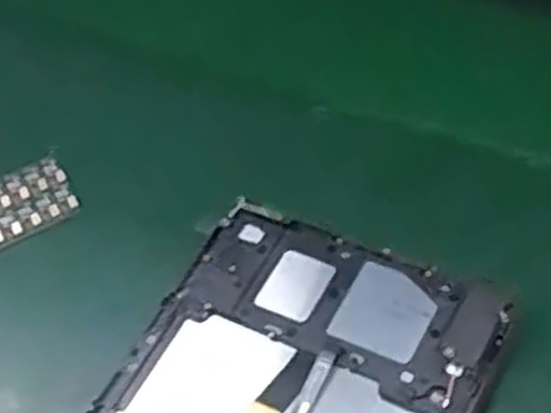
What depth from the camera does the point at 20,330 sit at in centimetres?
45.8

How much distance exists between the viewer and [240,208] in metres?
0.418

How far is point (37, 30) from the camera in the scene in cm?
56.7

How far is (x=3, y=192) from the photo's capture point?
49.1 centimetres

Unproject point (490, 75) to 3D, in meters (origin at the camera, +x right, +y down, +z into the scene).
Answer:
(0.123, -0.075, 0.478)

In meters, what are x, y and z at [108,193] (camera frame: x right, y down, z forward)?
(-0.084, -0.005, 0.481)

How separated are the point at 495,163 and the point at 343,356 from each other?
0.482 ft

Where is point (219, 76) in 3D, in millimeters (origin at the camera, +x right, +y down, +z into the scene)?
(-27, -71, 506)

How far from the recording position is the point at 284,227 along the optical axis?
16.10 inches

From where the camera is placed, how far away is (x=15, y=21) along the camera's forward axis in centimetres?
57.7

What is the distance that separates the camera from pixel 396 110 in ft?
1.549

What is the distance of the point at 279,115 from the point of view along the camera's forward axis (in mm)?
483

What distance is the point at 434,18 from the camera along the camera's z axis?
1.656 feet
